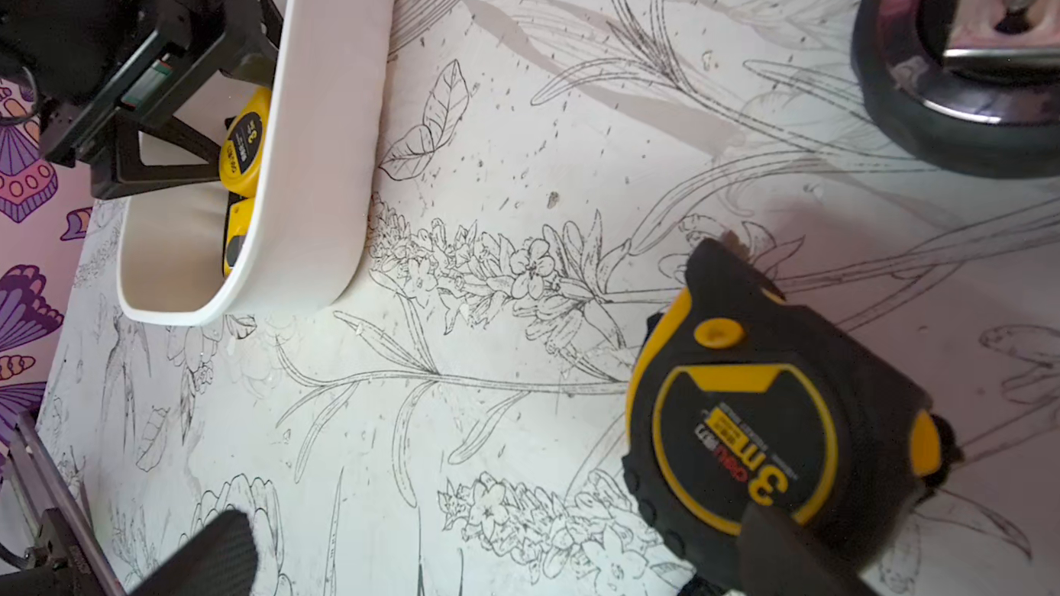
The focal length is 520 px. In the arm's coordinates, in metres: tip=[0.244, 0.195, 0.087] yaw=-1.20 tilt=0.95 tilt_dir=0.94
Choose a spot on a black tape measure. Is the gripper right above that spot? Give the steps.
Black tape measure: pixel (771, 416)
Going straight down, the gripper lands at: (660, 491)
Offset right in the image ≈ 0.039 m
Offset up in the image ≈ 0.020 m
Image right, in the arm's axes = (cos(yaw), sin(yaw)) = (cos(-1.20), sin(-1.20)) = (0.362, -0.932)
Image up, in the arm's axes = (-sin(yaw), cos(yaw)) = (0.932, 0.362)
Move = offset right × image right + offset up × image up = 0.039 × (0.362, -0.932) + 0.020 × (0.932, 0.362) = (0.033, -0.029) m
Target = tip + move = (0.244, 0.195) + (0.033, -0.029) = (0.277, 0.166) m
Distance to move = √(0.033² + (-0.029)²) = 0.044 m
Lined up (within 0.02 m)? 0.044 ≥ 0.02, so no
